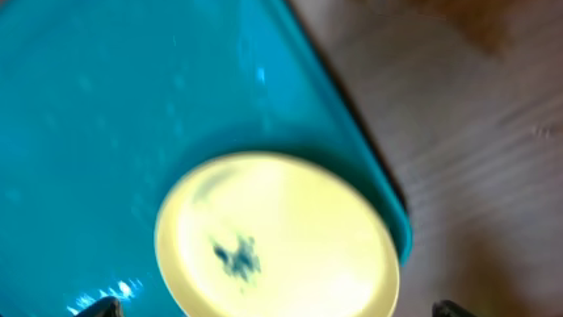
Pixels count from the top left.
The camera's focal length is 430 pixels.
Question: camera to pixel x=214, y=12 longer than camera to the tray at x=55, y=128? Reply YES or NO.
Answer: NO

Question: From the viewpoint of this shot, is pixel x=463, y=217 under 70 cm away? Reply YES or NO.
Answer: YES

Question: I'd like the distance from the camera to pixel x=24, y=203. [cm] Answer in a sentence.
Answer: The depth is 37.2 cm.

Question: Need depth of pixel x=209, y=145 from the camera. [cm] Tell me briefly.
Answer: About 31.0 cm from the camera.

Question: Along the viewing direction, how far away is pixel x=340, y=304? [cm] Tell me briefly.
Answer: 34.2 cm or so.

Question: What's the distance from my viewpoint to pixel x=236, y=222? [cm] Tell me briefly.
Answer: Depth: 32.9 cm.

